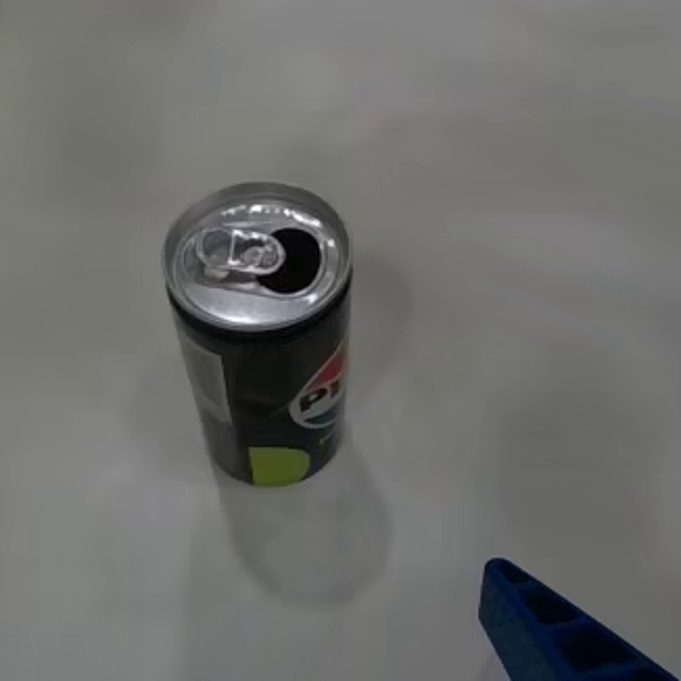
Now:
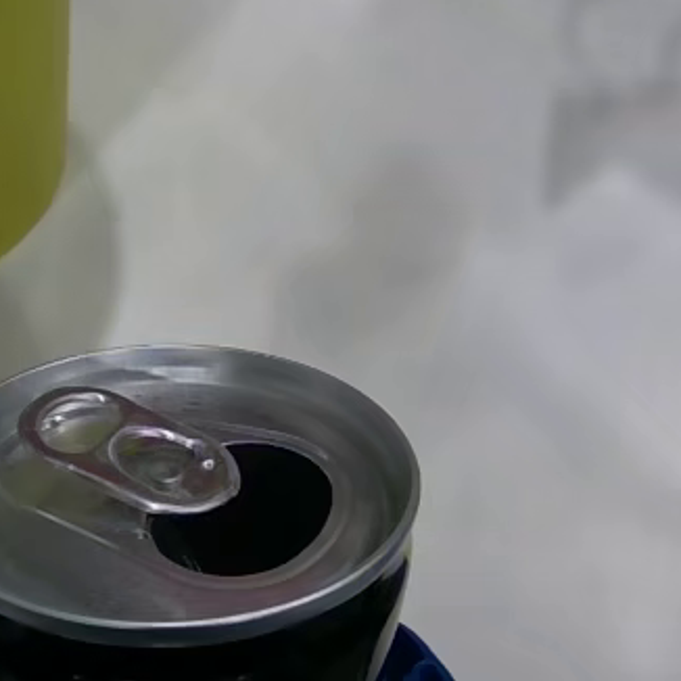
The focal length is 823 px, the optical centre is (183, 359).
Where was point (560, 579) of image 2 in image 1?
[357, 129]
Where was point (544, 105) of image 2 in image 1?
out of view
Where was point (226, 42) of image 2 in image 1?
out of view
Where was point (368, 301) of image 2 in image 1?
[189, 2]
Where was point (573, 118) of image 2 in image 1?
out of view
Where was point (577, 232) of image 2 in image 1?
out of view
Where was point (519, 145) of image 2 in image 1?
out of view
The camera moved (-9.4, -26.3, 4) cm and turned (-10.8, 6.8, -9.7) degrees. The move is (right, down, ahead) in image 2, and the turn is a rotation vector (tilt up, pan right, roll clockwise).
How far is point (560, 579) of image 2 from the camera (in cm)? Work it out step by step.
In image 1: (357, 129)
Lens distortion: small
Without the rotation = (357, 129) rotated by (10.8, -6.8, 9.7) degrees = (317, -15)
Parallax in y = -15 - 579 = -594 px
Pixels from centre = -15 - 359 = -374 px
Depth = (focal length * move down - pixels from centre * move ahead) / parallax = (823 * (-26.3) - (-374) * 4) / (-594) = (-21644.9 - (-1496)) / (-594) = -20148.9 / (-594) = 33.9 cm
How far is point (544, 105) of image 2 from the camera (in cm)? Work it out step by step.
In image 1: out of view, so can't triangulate
Depth ~ 43.1 cm
